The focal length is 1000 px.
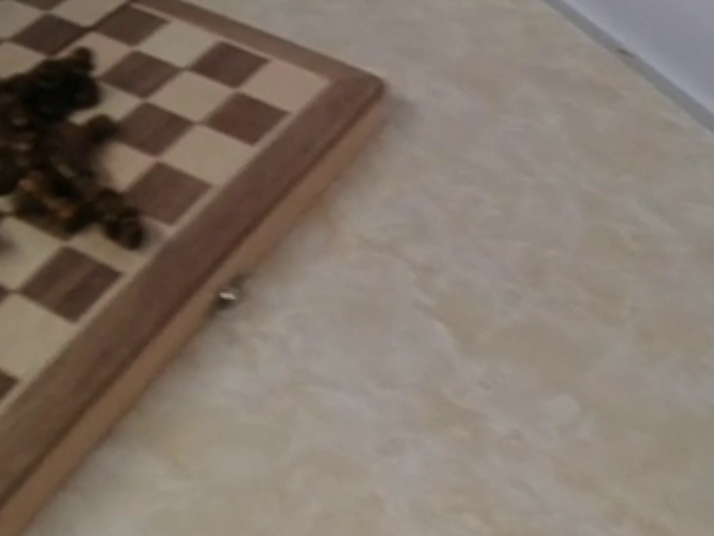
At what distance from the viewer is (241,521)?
0.339 metres

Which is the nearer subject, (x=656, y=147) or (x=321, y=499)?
(x=321, y=499)

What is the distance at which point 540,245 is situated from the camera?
0.448m

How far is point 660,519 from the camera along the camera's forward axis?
353mm

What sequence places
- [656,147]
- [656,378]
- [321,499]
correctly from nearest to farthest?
[321,499] < [656,378] < [656,147]

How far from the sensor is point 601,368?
40.1cm

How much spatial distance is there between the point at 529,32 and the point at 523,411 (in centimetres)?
27.7

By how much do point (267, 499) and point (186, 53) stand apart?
239mm

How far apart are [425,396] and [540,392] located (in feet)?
0.154

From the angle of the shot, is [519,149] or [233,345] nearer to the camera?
[233,345]

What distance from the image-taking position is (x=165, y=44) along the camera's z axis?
1.609 feet

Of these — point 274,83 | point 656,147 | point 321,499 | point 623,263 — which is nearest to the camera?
point 321,499

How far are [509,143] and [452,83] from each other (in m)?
0.054

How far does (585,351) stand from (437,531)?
0.110m

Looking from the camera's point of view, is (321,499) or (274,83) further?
(274,83)

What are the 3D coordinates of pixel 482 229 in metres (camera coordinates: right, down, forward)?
(0.057, -0.017, 0.451)

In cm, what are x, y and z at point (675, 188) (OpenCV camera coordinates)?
(16.0, -4.0, 48.7)

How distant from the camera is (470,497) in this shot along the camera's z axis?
35.4 centimetres

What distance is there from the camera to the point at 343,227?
1.456ft

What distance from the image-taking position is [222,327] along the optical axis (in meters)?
0.398

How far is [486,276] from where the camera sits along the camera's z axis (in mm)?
432

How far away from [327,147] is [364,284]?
0.225ft

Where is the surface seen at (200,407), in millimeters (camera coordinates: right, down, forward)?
(-59, 52, 370)
